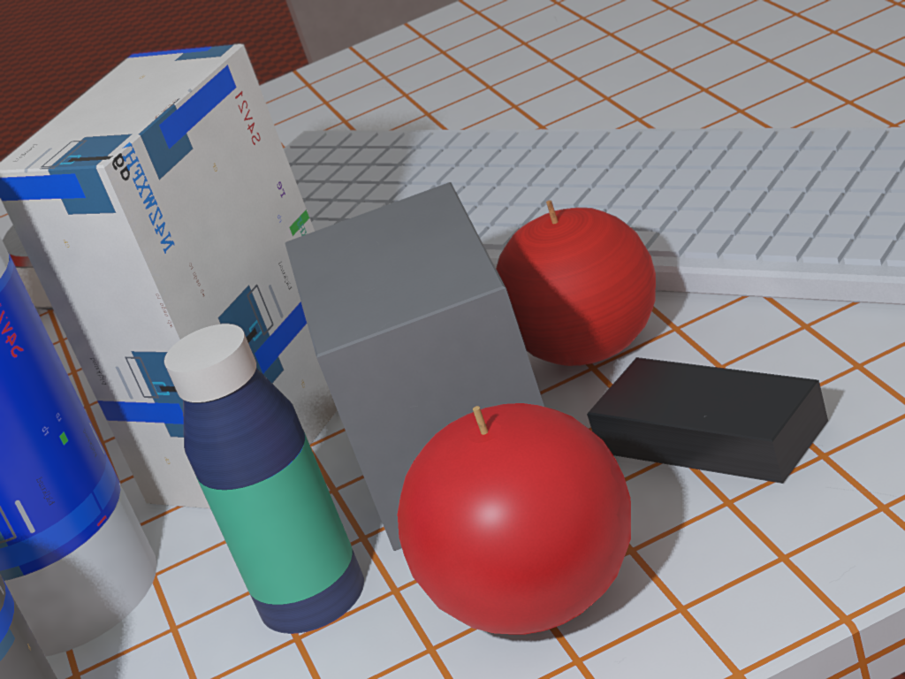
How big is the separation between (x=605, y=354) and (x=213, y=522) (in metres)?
0.18

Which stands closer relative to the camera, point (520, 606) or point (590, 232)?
point (520, 606)

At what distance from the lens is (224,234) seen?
72.8 centimetres

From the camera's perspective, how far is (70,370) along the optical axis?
2.987ft

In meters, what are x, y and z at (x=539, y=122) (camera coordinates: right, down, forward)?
(0.049, -0.122, 0.998)

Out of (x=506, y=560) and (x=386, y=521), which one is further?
(x=386, y=521)

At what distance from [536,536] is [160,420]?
0.22m

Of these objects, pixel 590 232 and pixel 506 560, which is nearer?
pixel 506 560

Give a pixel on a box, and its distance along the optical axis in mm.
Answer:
(408, 331), 653 mm

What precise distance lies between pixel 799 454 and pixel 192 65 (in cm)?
29.2

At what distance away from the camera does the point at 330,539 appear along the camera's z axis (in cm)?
66.2

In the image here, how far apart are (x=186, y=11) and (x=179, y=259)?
10.465ft

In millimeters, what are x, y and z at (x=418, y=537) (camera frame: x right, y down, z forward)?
(-12, 68, 604)

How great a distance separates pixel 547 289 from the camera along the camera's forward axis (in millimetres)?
733

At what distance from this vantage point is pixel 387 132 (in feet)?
3.30

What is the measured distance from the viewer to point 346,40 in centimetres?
321.2

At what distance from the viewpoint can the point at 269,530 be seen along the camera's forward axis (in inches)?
25.44

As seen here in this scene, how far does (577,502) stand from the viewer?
59.3 cm

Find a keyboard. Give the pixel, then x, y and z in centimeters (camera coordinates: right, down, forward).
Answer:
(663, 186), at (10.2, -7.4, 85.8)
